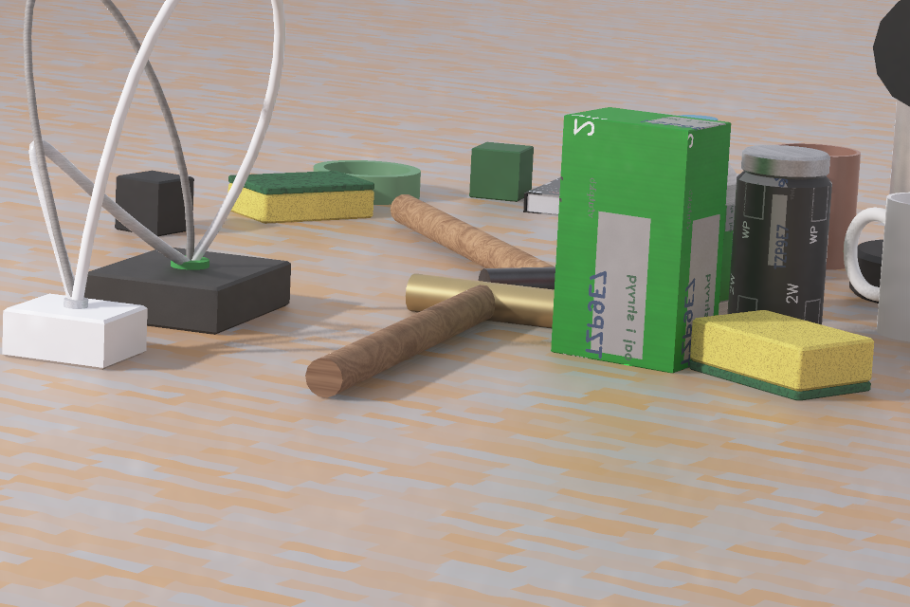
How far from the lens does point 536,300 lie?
210.2 cm

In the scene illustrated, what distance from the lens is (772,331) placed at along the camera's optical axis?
1.962 m

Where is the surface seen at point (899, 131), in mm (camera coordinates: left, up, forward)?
(-332, 129, 2261)

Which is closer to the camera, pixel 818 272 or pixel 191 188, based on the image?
pixel 818 272

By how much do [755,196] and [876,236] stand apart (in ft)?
1.733

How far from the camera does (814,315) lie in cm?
207.0

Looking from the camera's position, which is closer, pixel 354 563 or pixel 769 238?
pixel 354 563

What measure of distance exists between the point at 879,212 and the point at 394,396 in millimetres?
458

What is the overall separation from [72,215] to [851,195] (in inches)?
24.79

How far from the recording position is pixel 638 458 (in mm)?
1754

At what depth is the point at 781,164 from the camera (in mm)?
2042

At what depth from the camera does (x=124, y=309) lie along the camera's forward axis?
6.376 ft

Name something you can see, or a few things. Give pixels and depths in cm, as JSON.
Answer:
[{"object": "sponge", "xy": [781, 355], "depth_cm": 192.9}, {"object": "cube", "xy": [153, 201], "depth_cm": 238.5}]

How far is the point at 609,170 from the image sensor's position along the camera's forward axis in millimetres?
1988

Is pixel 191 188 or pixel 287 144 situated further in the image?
pixel 287 144

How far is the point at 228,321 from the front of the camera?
2049mm

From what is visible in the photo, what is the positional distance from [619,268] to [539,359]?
0.081 metres

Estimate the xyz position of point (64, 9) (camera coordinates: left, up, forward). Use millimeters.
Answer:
(519, 390, 4026)
